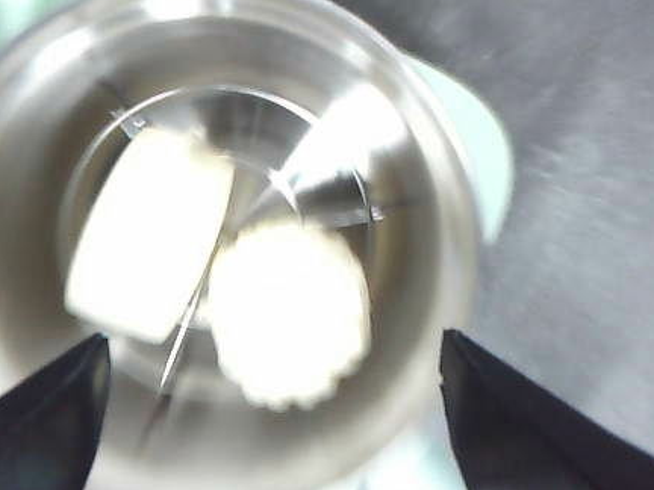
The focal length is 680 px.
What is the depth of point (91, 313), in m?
0.203
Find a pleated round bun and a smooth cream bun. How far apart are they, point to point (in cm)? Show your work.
Pleated round bun: pixel (291, 312), depth ≈ 20.4 cm
Smooth cream bun: pixel (150, 230), depth ≈ 19.8 cm
Offset across the image ≈ 4.8 cm
Depth offset = 20.4 − 19.8 = 0.6 cm
Straight-line distance = √(offset across the image² + depth offset²) = √(4.8² + 0.6²) = 4.8 cm
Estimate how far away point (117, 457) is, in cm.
22.1
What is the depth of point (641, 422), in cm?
31.9
